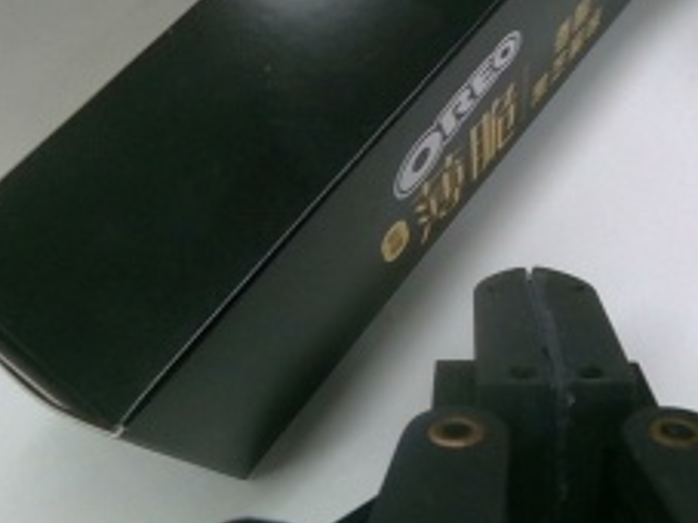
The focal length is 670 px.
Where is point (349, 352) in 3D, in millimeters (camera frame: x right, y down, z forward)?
(1, 21, 154)

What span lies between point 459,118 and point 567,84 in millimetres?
58

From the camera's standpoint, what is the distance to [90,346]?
0.350ft

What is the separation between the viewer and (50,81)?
0.171 meters

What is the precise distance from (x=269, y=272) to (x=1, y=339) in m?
0.040

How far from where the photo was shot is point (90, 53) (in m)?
0.171

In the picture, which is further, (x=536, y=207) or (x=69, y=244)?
(x=536, y=207)

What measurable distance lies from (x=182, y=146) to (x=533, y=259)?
82 millimetres

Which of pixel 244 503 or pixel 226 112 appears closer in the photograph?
pixel 226 112

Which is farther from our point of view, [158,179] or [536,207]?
[536,207]

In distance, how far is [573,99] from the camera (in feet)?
0.564

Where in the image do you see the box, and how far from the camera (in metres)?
[259,176], 0.115 metres

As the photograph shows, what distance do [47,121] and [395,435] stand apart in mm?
115

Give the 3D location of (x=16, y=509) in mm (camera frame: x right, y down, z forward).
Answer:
(-70, 54, 155)

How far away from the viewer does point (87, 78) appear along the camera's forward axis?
0.577 feet

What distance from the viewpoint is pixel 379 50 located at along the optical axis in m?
0.121

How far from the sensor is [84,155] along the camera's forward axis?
0.121m

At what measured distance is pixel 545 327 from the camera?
87mm
